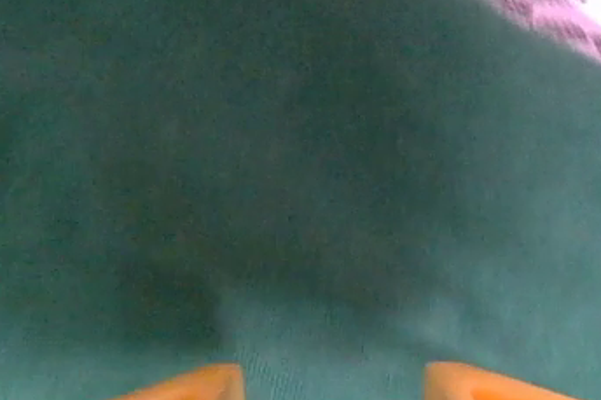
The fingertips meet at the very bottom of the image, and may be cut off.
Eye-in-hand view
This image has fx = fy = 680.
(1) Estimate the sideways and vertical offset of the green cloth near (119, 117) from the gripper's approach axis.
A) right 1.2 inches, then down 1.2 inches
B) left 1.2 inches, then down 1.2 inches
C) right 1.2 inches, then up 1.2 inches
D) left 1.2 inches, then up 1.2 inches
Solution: D
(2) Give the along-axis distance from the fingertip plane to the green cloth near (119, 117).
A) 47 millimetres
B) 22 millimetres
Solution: B
